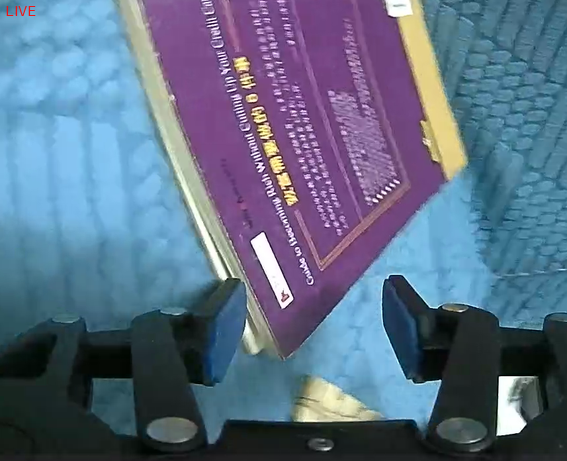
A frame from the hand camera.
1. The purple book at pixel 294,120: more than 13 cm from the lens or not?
Yep.
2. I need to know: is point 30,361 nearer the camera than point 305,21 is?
Yep.
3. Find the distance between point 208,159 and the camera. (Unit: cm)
18 cm.
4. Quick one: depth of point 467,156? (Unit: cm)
36 cm.
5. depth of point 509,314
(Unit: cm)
40 cm.
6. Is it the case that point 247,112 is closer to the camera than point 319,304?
Yep.
